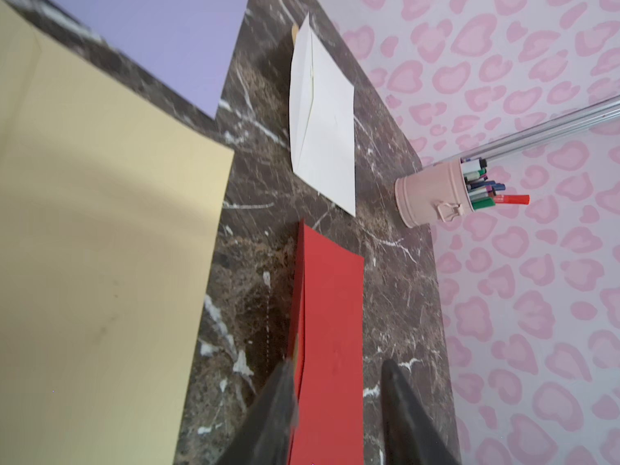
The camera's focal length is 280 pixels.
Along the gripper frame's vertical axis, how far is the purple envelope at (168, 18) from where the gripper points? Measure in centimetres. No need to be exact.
12 up
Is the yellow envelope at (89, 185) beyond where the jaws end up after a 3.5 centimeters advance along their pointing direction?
Yes.
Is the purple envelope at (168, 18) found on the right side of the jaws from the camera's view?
No.
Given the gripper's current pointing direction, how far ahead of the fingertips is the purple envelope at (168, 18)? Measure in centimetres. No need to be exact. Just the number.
17
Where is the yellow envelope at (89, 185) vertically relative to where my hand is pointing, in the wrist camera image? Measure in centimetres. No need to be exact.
4 up
